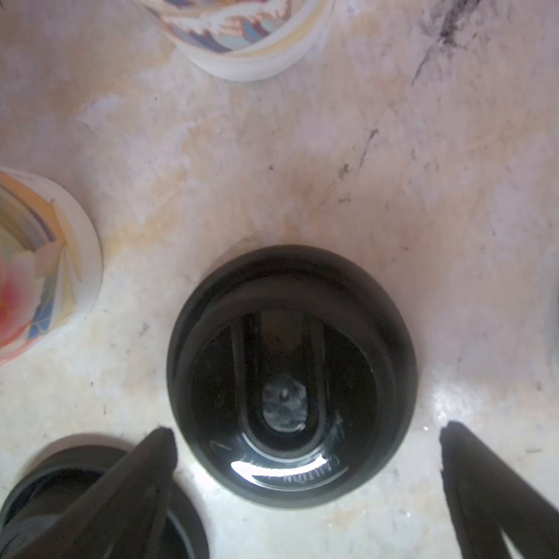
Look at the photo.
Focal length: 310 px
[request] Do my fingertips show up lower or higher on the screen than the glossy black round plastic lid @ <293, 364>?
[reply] lower
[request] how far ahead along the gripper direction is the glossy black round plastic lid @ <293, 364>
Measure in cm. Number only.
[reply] 1.8
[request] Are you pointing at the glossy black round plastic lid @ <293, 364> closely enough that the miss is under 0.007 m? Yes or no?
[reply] no
